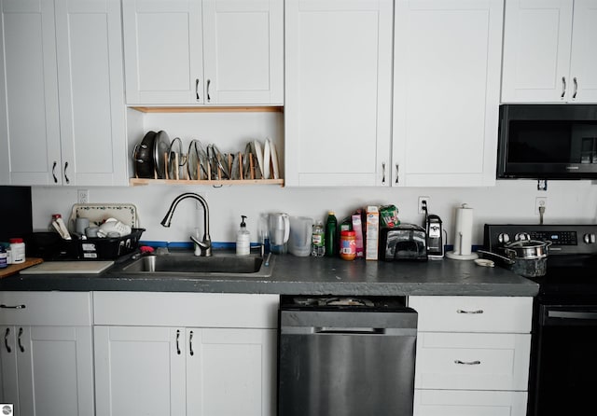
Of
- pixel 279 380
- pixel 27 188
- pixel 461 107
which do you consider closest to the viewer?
pixel 279 380

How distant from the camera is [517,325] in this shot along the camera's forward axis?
174 centimetres

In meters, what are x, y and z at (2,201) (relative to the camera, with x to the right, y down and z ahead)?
(-1.60, -0.04, 2.17)

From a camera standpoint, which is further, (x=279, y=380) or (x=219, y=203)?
(x=219, y=203)

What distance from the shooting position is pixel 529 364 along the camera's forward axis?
174 cm

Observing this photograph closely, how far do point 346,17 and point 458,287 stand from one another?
4.49ft

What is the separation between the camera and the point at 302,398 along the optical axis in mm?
1671

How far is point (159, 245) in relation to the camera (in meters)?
2.40

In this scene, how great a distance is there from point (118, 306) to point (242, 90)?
117 cm

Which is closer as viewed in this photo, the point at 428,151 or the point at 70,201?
the point at 428,151

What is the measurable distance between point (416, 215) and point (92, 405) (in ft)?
6.27

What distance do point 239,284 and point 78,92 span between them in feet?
4.16

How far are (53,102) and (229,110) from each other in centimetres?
88

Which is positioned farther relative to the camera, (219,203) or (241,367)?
(219,203)

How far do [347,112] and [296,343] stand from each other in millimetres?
1116

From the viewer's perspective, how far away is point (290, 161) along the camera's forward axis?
2.02 metres

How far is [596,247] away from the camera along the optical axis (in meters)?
2.18

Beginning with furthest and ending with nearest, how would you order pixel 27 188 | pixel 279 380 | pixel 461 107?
pixel 27 188 → pixel 461 107 → pixel 279 380

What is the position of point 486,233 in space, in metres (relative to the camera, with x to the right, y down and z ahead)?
(1.04, 0.14, 2.22)

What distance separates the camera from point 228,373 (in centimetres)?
180

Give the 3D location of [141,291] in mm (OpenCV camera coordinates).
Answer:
(-694, 369, 1773)

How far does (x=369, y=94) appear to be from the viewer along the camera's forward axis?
6.50ft

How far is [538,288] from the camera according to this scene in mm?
1708
